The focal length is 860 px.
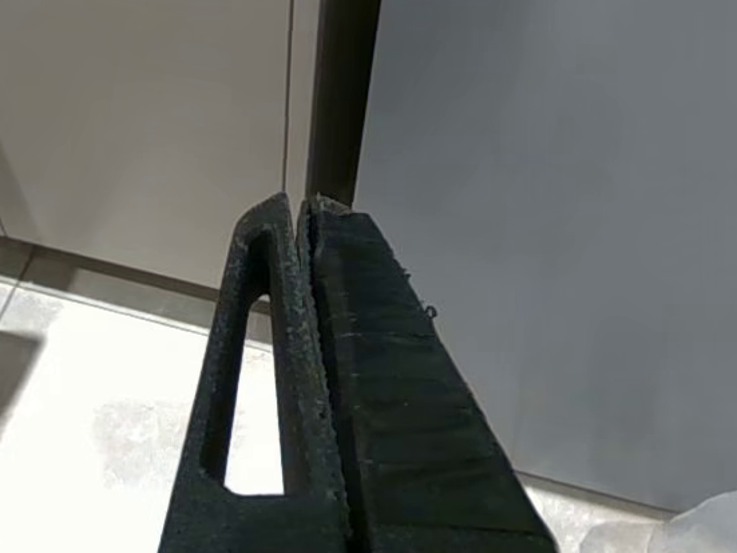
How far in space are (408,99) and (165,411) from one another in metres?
0.535

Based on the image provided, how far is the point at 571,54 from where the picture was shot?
17.56 inches

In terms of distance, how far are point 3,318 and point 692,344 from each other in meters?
0.687

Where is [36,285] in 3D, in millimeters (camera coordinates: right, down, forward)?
(-378, 11, 939)

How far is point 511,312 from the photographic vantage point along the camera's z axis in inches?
25.97

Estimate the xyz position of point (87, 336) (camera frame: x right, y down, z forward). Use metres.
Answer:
(-0.313, 0.067, 0.927)

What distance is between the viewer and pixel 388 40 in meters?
0.464

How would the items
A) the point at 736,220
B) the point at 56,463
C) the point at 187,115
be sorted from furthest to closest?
the point at 56,463, the point at 187,115, the point at 736,220

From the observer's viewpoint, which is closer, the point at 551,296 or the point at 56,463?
the point at 551,296

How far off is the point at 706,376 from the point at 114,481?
0.558m

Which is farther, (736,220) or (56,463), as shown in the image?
(56,463)

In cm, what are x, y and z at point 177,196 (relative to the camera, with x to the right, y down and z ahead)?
(-17.2, -7.2, 75.3)

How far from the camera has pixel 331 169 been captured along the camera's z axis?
27.76 inches

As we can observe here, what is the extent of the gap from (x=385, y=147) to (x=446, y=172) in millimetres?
40

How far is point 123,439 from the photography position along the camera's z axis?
0.886m

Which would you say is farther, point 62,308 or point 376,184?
point 62,308

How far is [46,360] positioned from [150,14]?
475mm

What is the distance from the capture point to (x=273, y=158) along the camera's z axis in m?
0.687

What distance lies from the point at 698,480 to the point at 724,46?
1.634ft

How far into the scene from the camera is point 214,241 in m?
0.807

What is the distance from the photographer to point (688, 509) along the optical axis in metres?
0.883

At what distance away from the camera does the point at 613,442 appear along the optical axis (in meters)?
0.789

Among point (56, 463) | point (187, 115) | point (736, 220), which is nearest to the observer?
point (736, 220)
